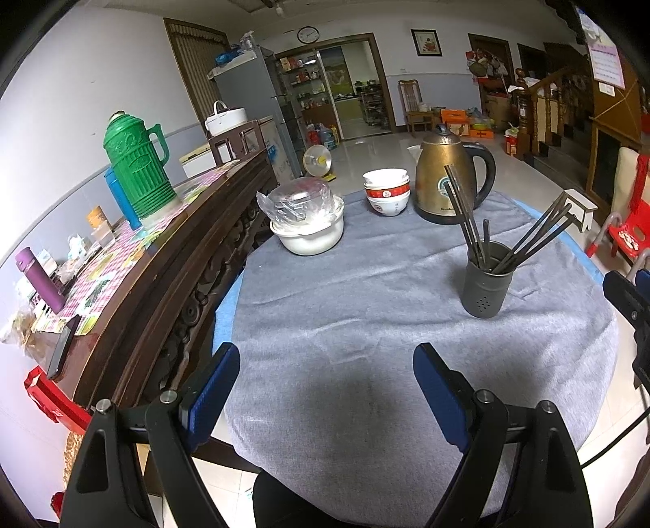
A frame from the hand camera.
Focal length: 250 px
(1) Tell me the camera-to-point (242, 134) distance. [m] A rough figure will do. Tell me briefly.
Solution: Close to 1.37 m.
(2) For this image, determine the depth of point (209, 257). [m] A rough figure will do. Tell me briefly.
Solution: Depth: 0.53 m.
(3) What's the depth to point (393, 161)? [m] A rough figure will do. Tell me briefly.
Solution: I'd say 2.72 m.
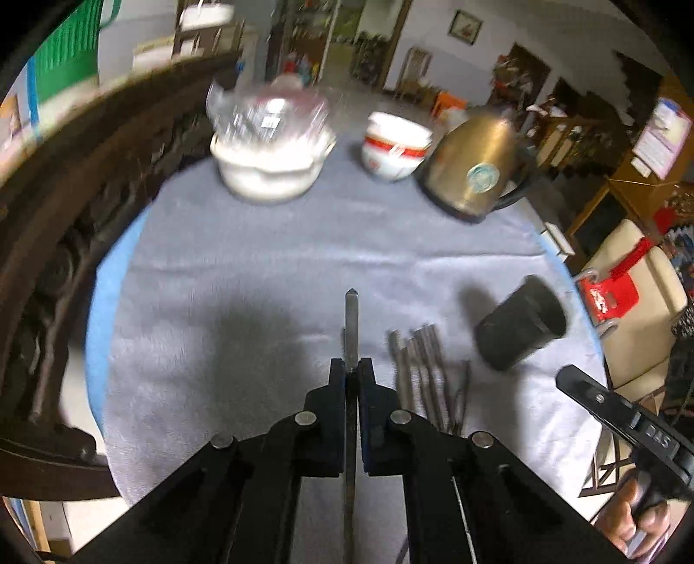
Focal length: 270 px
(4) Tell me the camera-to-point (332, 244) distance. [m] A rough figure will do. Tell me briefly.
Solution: Close to 0.34 m.
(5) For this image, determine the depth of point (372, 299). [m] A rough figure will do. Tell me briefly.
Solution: Depth: 0.31 m.
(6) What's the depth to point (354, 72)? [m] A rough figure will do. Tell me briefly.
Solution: I'd say 3.41 m.
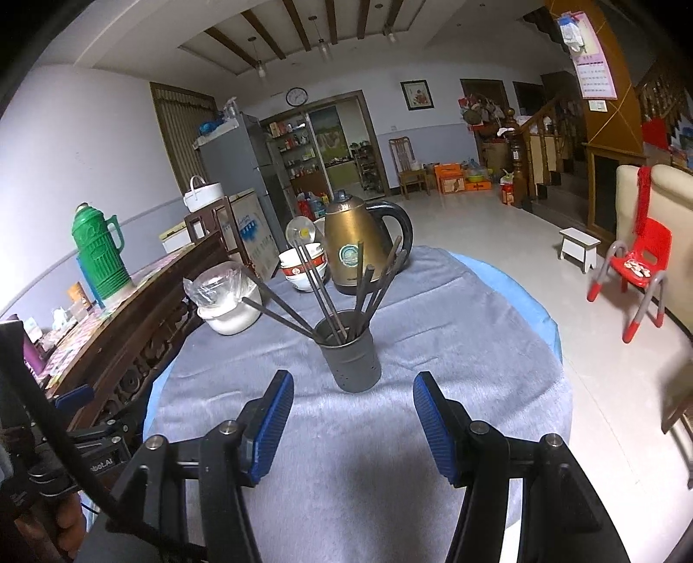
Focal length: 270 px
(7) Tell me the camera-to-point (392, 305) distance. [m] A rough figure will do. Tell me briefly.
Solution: Close to 0.55 m.
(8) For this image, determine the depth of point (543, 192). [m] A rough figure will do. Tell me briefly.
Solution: Depth: 2.26 m.
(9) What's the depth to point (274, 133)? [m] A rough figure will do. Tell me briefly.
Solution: I'd say 3.77 m.
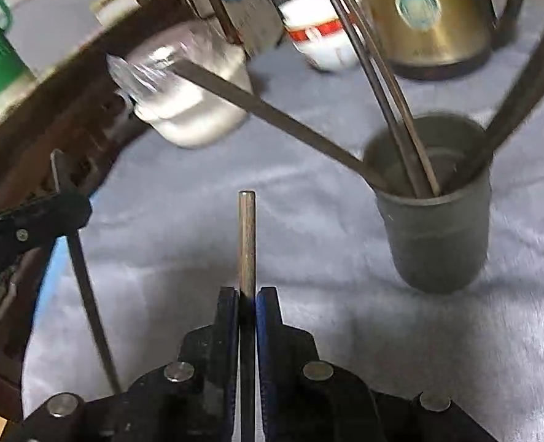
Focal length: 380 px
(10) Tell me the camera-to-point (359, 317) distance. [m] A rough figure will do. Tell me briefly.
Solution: Close to 0.26 m.
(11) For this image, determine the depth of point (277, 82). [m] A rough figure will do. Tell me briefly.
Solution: Depth: 0.58 m.
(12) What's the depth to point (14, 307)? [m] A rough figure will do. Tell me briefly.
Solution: I'd say 0.46 m.
